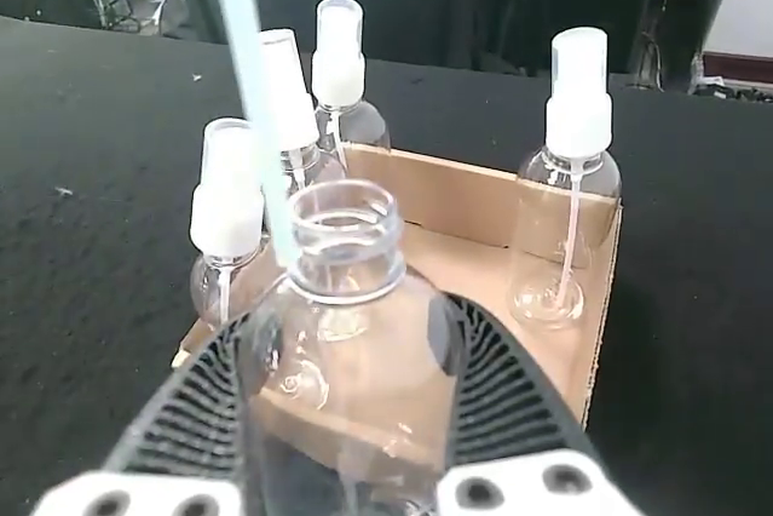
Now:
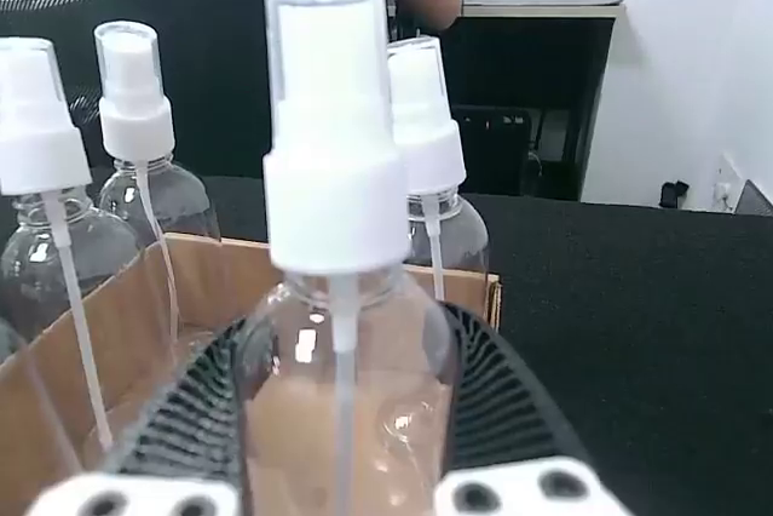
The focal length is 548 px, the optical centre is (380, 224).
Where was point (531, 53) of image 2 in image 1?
out of view
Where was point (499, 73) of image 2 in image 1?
out of view
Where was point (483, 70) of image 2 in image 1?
out of view
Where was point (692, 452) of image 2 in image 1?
[752, 343]
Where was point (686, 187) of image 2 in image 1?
out of view
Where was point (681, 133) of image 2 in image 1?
out of view
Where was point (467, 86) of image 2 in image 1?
out of view
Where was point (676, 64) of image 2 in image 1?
out of view
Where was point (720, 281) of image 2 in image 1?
out of view
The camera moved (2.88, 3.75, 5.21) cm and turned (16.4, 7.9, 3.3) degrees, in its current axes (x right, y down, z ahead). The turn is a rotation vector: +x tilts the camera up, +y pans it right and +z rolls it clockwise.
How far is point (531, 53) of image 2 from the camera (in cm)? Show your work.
Same point in image 1: out of view, so can't triangulate
Depth by eye ≈ 160.0 cm
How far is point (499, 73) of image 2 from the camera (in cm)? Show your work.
Same point in image 1: out of view, so can't triangulate
Depth by eye ≈ 163.9 cm
